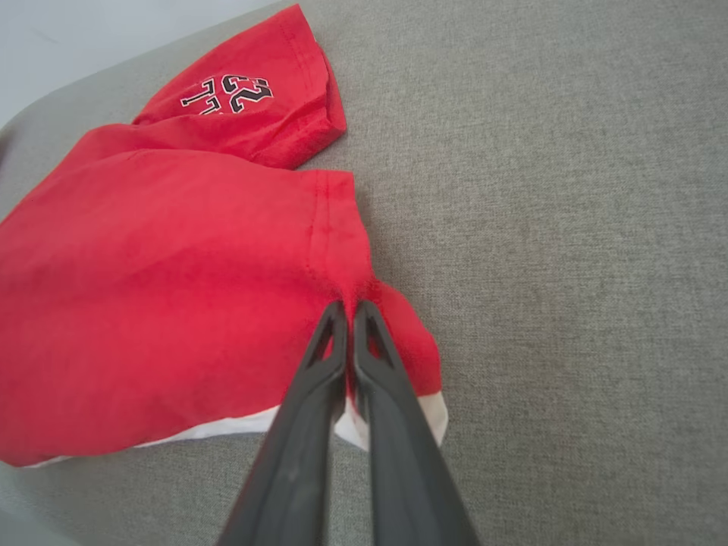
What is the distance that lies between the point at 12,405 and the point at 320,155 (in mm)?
193

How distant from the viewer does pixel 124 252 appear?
15.8 centimetres

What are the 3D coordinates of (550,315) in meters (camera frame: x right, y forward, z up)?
(0.071, 0.141, -0.016)

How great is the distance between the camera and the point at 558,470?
0.123 m

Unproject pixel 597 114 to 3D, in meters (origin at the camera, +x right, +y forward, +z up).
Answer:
(0.107, 0.168, 0.073)

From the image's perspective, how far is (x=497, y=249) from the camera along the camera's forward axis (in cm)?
15.8

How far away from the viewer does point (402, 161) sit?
7.59 inches

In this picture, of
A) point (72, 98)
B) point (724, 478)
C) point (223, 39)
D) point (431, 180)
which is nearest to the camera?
point (724, 478)

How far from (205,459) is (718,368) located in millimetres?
204

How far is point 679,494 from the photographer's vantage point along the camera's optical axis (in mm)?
109

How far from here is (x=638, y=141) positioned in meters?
0.156

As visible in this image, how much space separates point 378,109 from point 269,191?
0.298ft

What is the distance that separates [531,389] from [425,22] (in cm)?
23.1

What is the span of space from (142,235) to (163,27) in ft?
1.856

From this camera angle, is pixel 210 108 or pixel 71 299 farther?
pixel 210 108

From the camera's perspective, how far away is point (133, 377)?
15.4cm

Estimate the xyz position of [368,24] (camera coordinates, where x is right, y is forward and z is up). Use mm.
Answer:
(4, 261, 176)

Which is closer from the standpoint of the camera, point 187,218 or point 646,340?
point 646,340

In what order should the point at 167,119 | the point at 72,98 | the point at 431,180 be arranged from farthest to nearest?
1. the point at 72,98
2. the point at 167,119
3. the point at 431,180

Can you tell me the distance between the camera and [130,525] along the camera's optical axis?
7.04 inches

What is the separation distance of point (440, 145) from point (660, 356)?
12.8 cm

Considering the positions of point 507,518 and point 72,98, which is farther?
point 72,98

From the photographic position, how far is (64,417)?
0.520ft
